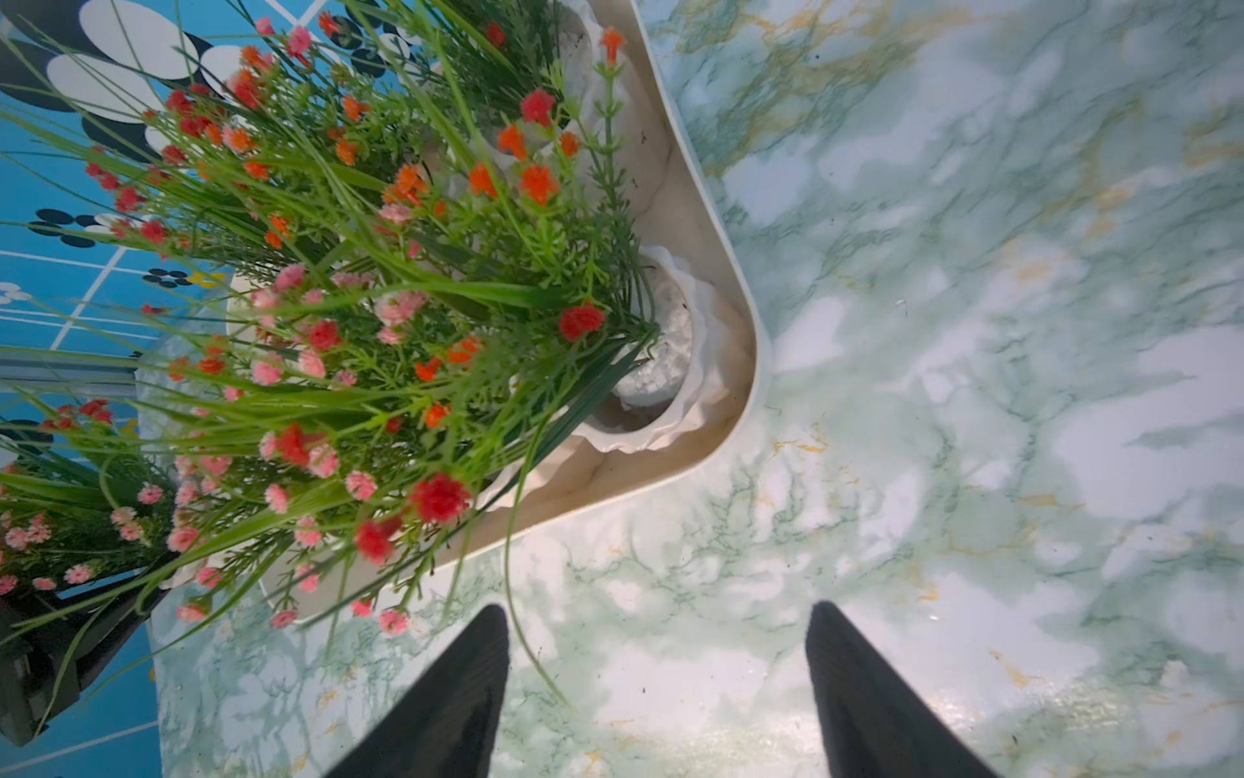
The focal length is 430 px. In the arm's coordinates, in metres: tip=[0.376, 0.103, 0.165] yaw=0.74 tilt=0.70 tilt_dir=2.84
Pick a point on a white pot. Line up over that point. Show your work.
White pot: at (619, 428)
Where the gripper would land: (760, 517)
Offset right in the image ≈ -0.046 m
Offset up in the image ≈ 0.043 m
Image right, in the arm's axes = (cos(yaw), sin(yaw)) = (cos(0.74), sin(0.74)) = (0.738, 0.674)
Image up, in the arm's axes = (-sin(yaw), cos(yaw)) = (-0.674, 0.738)
Move = offset right · image right + offset up · image up = -0.046 · (0.738, 0.674) + 0.043 · (-0.674, 0.738) = (-0.063, 0.001) m
Target = tip + move = (0.376, 0.103) + (-0.063, 0.001) = (0.313, 0.104) m
Distance to move = √((-0.063)² + 0.001²) = 0.063 m
Lined up to begin with (within 0.02 m)? 0.063 ≥ 0.02, so no
